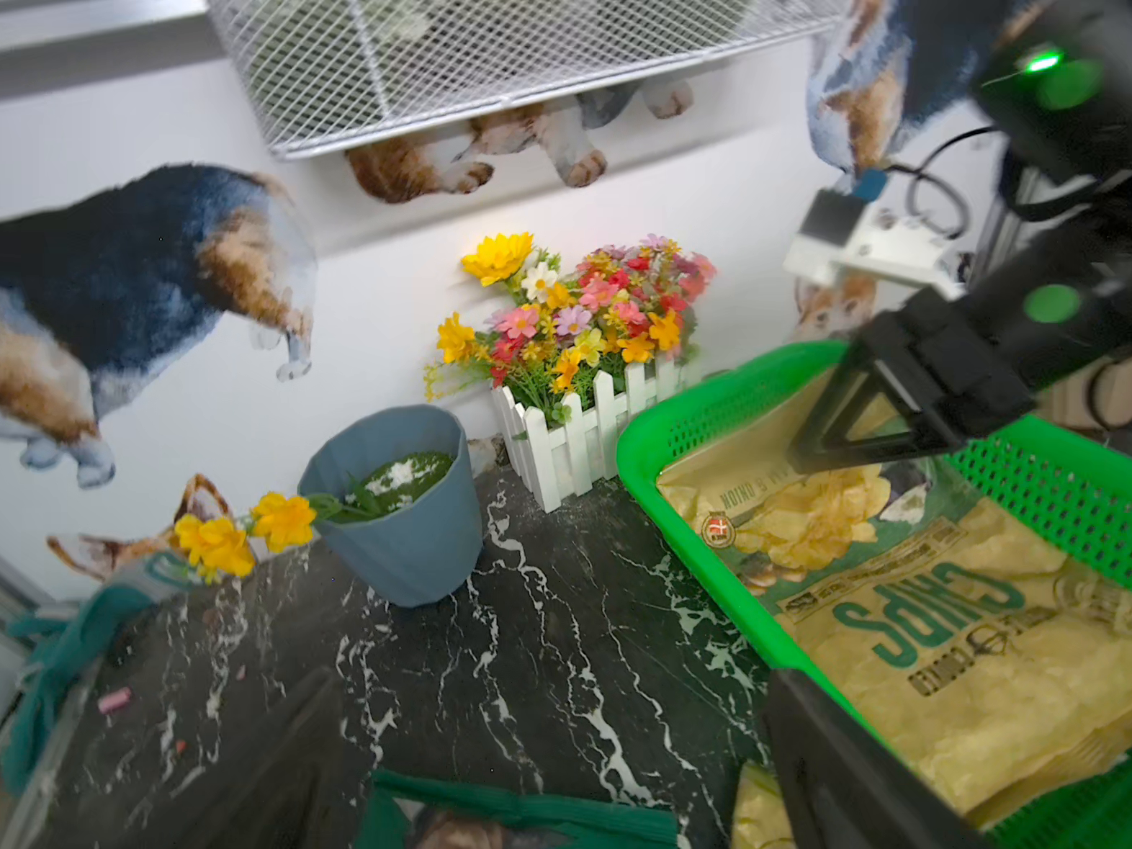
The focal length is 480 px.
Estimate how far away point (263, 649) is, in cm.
42.5
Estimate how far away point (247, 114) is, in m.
0.352
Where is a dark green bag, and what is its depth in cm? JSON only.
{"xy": [427, 820], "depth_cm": 29.1}
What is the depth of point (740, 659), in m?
0.350
